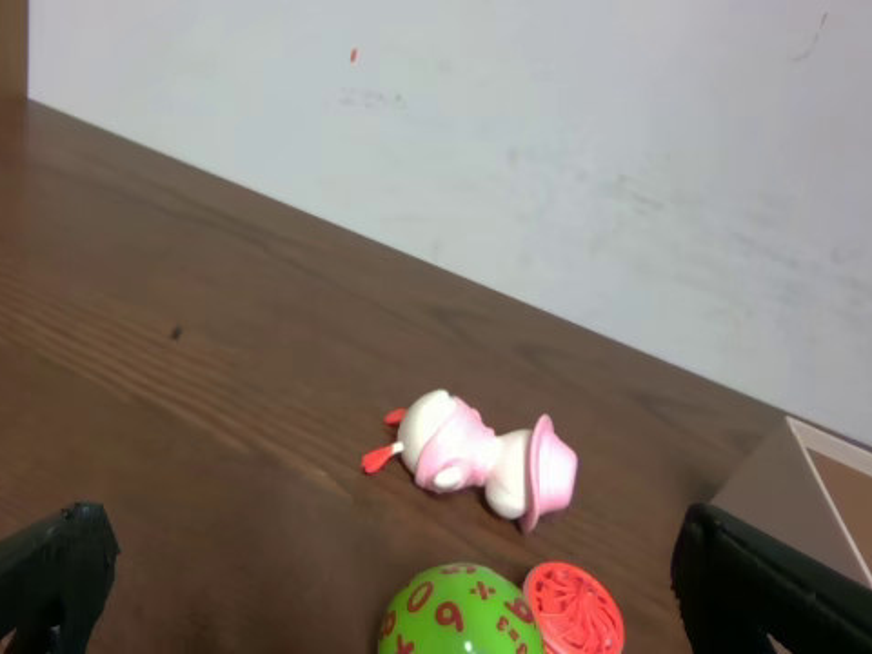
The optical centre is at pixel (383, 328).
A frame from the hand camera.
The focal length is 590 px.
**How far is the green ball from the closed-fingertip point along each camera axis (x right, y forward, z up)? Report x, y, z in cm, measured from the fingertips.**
(2.9, 12.2, -7.1)

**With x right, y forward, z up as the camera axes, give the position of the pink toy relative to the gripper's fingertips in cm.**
(4.3, 23.8, -3.9)

